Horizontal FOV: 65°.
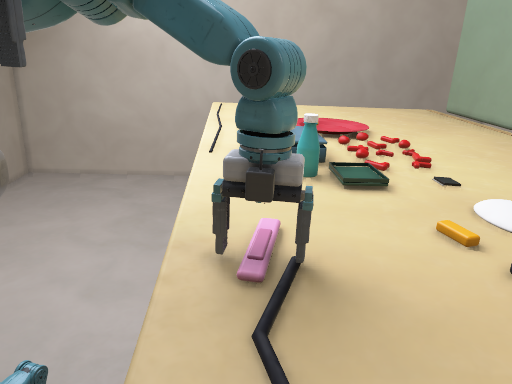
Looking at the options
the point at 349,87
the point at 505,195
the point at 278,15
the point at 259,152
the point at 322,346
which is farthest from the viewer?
the point at 349,87

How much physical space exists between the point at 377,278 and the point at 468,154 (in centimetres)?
88.3

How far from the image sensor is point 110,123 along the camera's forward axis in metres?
3.201

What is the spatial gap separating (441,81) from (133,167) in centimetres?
264.0

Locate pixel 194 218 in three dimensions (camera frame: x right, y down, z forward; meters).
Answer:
(-0.102, 0.044, 0.662)

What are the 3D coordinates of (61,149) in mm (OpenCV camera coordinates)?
(-1586, -347, 3246)

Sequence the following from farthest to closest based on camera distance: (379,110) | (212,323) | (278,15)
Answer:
(278,15) > (379,110) > (212,323)

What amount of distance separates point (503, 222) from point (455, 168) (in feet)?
1.304

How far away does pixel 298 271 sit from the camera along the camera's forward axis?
515 millimetres

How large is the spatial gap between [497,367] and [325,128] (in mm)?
1204

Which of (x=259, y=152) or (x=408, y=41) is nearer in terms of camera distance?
(x=259, y=152)

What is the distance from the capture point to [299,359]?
36.6 cm

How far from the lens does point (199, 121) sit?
324.1cm

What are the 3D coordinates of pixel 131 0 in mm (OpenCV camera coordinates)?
(-152, -234, 487)

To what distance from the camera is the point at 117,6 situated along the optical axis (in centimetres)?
50.5

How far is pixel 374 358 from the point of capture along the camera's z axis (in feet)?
1.219

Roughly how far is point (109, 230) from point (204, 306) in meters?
2.048

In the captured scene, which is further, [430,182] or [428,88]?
[428,88]

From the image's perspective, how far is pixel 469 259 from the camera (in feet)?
1.856

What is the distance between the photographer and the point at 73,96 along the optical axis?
311.5cm

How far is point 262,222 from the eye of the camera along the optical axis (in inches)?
24.54

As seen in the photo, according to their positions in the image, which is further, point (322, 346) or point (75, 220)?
point (75, 220)

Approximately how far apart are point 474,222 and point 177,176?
286.4 centimetres
